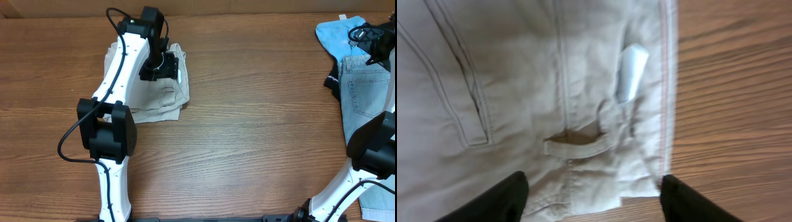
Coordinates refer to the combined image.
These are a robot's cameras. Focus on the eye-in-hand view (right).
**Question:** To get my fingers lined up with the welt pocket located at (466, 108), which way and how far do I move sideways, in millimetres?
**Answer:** Best guess: 109 millimetres to the left.

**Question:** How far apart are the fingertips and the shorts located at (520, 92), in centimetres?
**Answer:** Close to 11.2 centimetres.

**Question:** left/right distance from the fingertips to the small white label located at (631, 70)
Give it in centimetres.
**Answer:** Estimate: 3.3 centimetres to the right.

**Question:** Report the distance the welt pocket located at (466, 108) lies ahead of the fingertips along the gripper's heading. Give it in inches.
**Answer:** Around 3.2 inches forward.

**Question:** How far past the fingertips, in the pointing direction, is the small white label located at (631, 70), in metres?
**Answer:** About 0.108 metres along the axis.

